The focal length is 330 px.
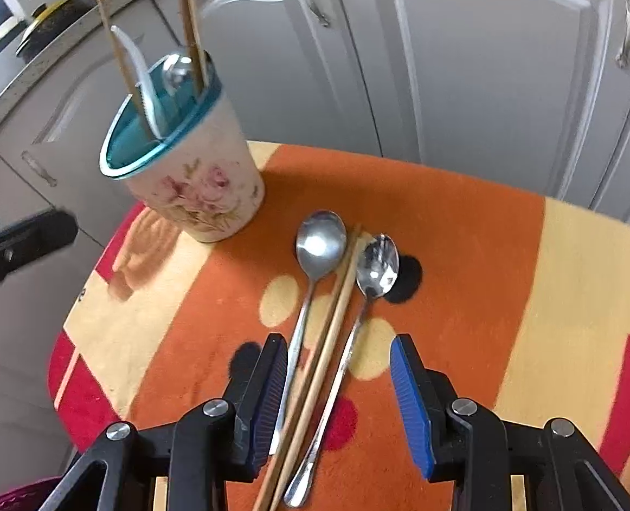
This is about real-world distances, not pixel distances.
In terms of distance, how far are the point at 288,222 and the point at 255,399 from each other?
214 millimetres

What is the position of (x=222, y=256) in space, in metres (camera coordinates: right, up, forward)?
(-0.083, -0.001, 0.292)

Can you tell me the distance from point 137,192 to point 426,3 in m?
0.425

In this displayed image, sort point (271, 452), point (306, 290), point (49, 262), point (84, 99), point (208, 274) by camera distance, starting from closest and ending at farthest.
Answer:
point (271, 452) → point (306, 290) → point (208, 274) → point (84, 99) → point (49, 262)

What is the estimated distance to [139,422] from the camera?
23.2 cm

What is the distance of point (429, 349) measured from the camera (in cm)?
19.6

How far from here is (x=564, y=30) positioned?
255mm

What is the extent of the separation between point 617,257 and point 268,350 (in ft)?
0.823

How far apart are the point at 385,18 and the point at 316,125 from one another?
0.335m

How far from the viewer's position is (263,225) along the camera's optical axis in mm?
294

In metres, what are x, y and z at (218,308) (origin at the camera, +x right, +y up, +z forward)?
(-0.079, -0.043, 0.264)

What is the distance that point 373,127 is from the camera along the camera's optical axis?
62.7 cm

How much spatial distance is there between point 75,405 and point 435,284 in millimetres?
371

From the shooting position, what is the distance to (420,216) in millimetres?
246

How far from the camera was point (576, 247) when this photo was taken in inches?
7.49

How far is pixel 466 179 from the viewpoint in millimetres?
249

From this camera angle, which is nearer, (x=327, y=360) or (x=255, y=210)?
(x=327, y=360)

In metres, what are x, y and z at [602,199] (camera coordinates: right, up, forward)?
(0.511, 0.104, 0.428)

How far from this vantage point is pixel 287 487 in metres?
0.175

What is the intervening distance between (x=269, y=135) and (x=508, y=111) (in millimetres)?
596

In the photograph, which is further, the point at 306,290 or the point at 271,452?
the point at 306,290

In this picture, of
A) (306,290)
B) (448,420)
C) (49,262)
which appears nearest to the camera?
(448,420)

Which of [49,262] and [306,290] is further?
[49,262]
